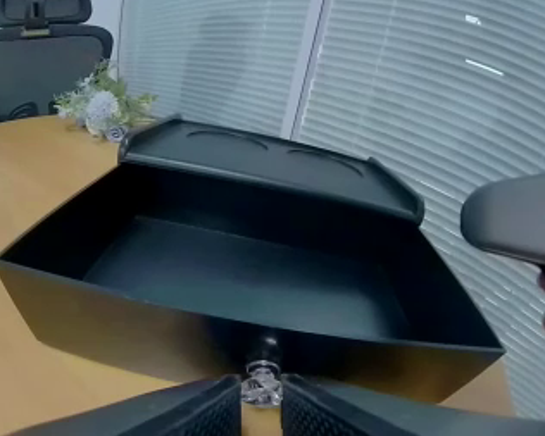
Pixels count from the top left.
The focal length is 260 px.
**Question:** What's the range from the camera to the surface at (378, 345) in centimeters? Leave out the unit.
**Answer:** 9.9

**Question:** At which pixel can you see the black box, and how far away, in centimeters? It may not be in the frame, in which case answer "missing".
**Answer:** (271, 159), 21.7 centimetres

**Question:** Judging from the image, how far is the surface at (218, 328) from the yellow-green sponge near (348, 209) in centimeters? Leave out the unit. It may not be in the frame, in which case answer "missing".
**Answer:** missing

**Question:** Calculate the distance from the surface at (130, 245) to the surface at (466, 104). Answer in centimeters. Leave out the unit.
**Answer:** 60.5

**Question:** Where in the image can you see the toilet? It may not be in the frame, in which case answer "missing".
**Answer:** missing

